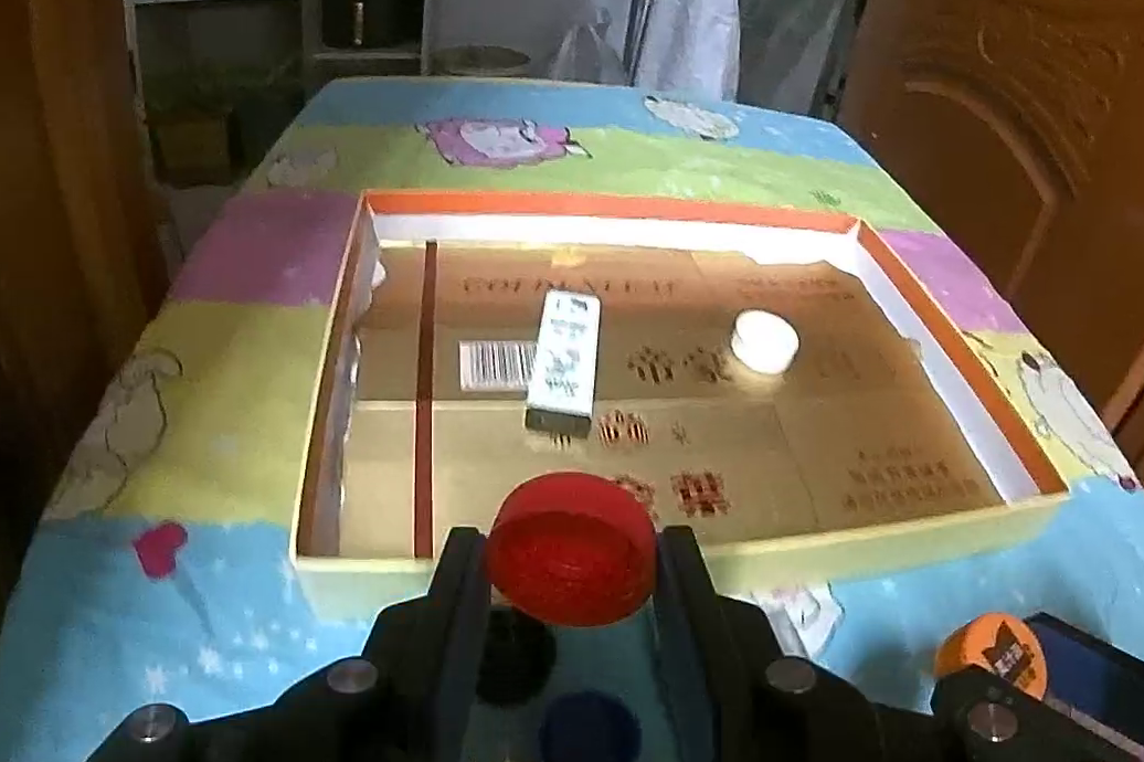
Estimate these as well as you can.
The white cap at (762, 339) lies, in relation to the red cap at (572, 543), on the right side of it in the image.
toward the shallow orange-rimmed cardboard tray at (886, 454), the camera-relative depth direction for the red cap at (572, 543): farther
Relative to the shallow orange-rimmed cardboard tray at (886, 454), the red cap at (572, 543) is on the left in the image.
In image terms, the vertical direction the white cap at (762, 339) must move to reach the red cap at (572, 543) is down.
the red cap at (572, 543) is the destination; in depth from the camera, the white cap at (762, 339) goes closer
